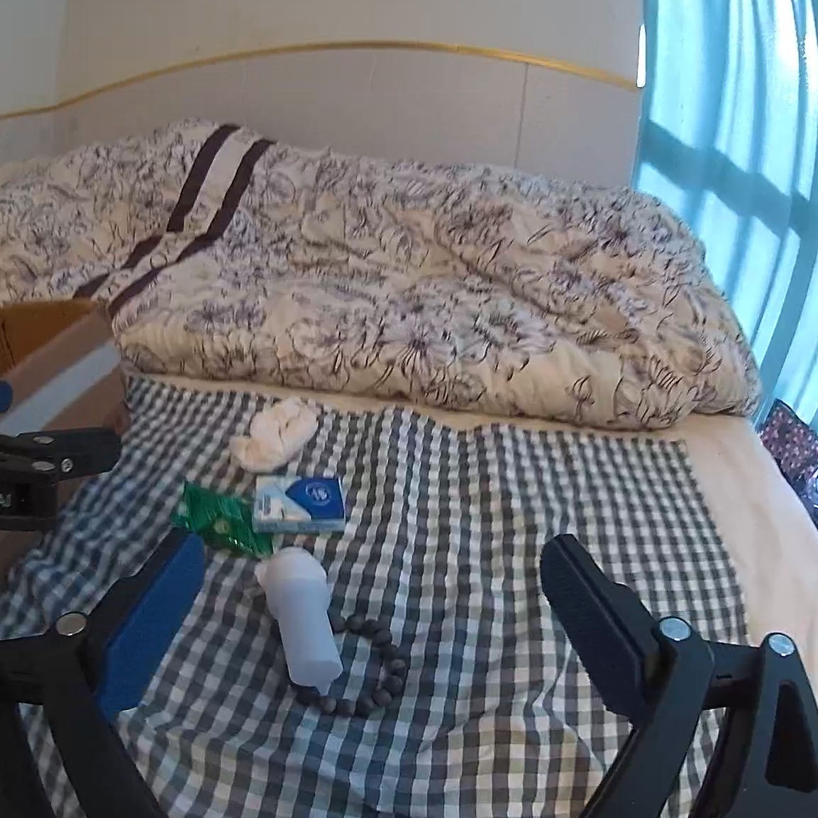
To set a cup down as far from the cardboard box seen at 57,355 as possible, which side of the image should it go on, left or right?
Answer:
right
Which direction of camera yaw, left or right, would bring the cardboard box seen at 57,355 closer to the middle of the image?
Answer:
left
